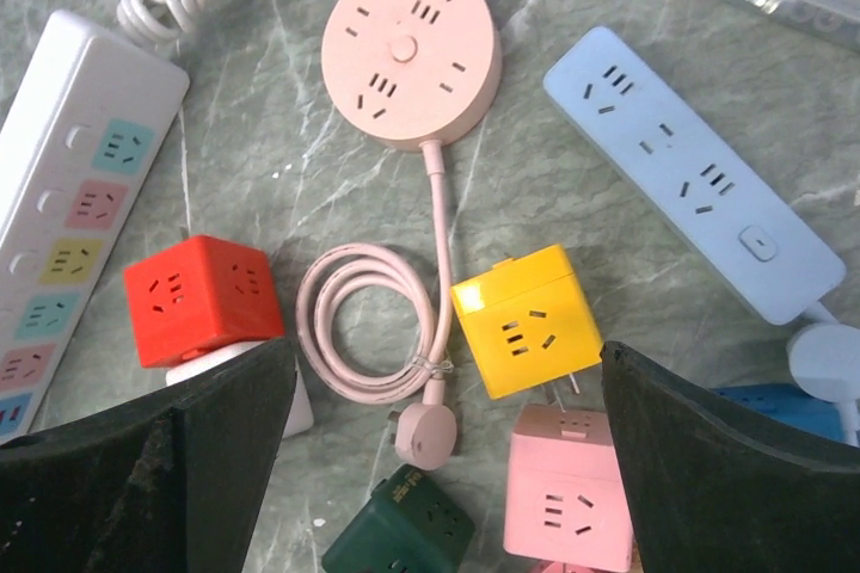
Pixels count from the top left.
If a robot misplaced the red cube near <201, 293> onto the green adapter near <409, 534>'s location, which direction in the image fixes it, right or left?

left

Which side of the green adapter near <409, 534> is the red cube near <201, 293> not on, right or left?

right

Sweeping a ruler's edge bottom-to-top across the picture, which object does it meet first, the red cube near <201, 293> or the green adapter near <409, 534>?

the green adapter

